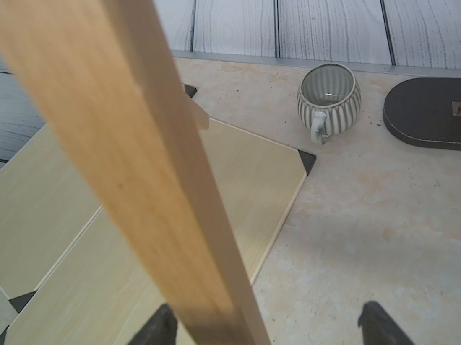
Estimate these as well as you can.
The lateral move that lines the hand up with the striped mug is 92 mm to the right.
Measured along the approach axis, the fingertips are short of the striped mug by 380 mm.
